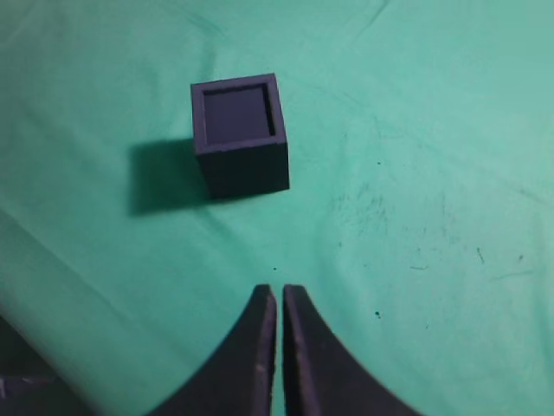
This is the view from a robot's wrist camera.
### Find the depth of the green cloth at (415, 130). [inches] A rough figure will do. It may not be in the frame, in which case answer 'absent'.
18in

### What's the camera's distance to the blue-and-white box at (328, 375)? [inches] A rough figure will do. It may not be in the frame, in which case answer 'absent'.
absent

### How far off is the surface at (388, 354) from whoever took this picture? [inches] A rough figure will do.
14in

